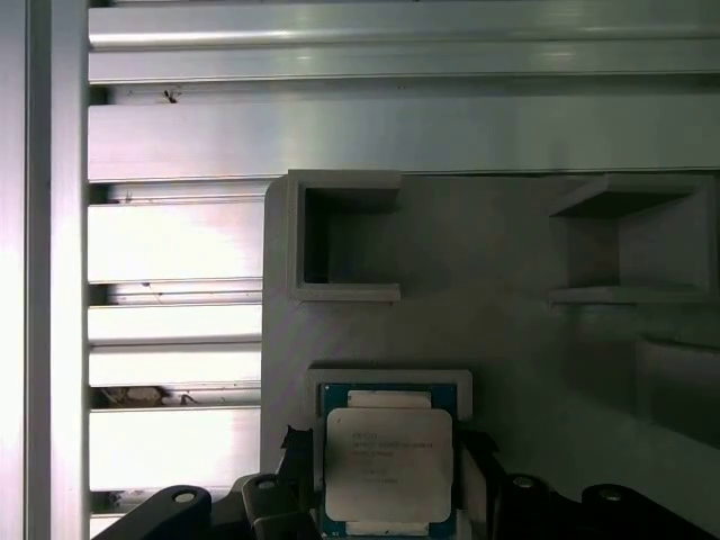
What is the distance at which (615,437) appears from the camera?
0.17 metres

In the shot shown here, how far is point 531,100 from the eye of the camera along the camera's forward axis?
17.6cm

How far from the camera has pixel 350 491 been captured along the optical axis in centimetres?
14.9

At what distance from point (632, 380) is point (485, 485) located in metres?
0.09

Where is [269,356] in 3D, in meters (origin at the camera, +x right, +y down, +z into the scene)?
(-0.033, 0.029, 0.165)

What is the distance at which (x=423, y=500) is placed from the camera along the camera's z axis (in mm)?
149

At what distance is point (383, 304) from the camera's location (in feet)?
0.55

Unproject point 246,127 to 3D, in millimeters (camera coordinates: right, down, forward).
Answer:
(-44, -59, 175)

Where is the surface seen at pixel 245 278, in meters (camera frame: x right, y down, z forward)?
(-0.043, 0.001, 0.172)

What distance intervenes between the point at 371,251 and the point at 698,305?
0.414 feet

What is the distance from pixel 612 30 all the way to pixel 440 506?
0.20 meters

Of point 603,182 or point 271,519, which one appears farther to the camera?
point 603,182

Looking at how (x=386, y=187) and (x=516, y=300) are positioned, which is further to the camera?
(x=516, y=300)

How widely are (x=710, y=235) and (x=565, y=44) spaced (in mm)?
98

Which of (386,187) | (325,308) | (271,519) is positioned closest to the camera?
(271,519)

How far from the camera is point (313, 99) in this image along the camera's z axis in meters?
0.18

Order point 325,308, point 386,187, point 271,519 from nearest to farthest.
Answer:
point 271,519 < point 386,187 < point 325,308

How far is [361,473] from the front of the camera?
0.491ft

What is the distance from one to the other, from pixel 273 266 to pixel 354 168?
1.95 inches

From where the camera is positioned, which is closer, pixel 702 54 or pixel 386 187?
pixel 386 187

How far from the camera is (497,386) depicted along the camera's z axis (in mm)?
166

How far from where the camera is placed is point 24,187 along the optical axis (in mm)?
173

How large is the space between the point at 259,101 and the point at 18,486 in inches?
6.90
